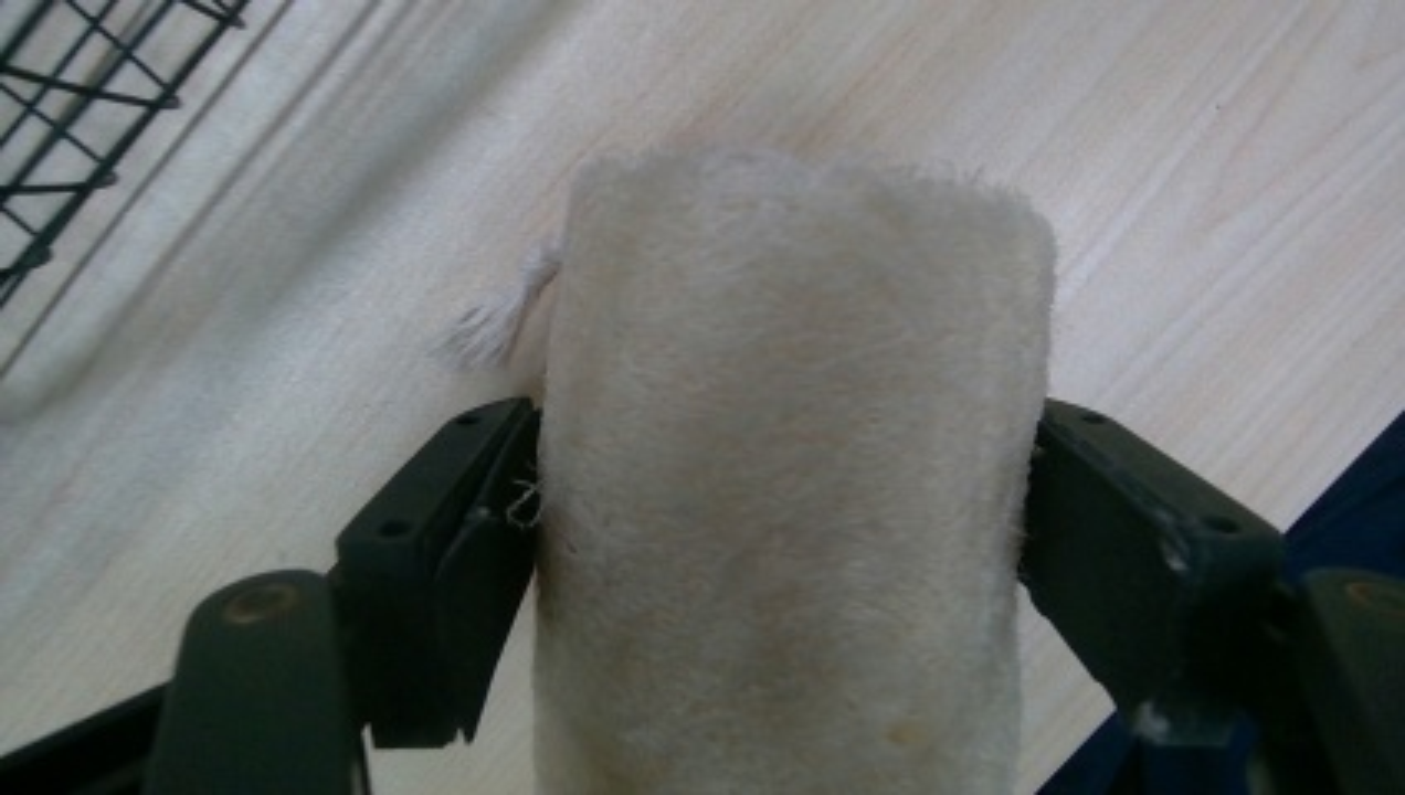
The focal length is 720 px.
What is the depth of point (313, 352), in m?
0.110
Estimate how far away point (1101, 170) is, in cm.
12.9
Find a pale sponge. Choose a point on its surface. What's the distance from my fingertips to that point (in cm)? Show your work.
Where the fingertips would meet: pixel (764, 445), depth ~ 11.4 cm
Pale sponge: pixel (796, 336), depth ~ 7.1 cm
Ahead = object depth - fingertip depth = 7.1 - 11.4 = -4.3 cm
Right of the fingertips ~ 0.0 cm
Down from the fingertips ~ -1.4 cm
Total distance = sqrt(ahead**2 + right**2 + down**2) = sqrt((-4.3)**2 + 0.0**2 + (-1.4)**2) = 4.5 cm
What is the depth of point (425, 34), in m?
0.101
